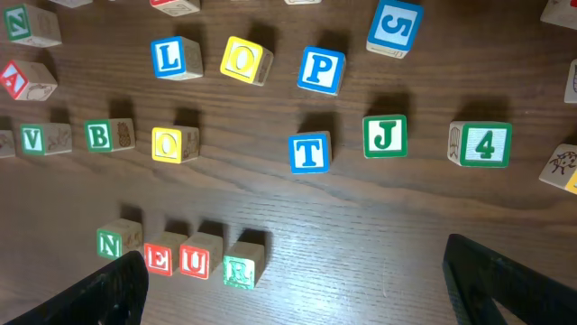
**How far across, left or right, is the red-lettered cube seen at (160,248) from the jaws?**
12.1 cm to the left

**How far across, left or right, is the yellow cube seen at (175,139) from the jaws?**
9.7 cm to the left

**How far across, left or right, is the yellow block seen at (243,52) from the jaws?**
3.4 cm to the left

**How far across, left or right, is the small wooden cube seen at (243,264) from the jaws?**
3.8 cm to the left

**Need the vertical delta between the gripper's pointing axis and the yellow block seen at (243,52) in tool coordinates.**
5.3 cm up

**From the fingertips, how far forward (along the gripper axis) is the yellow block seen at (243,52)?**
roughly 17.0 cm

**How far forward must the end effector still travel before its fingertips draw level with the small wooden cube seen at (243,264)?**
roughly 12.6 cm

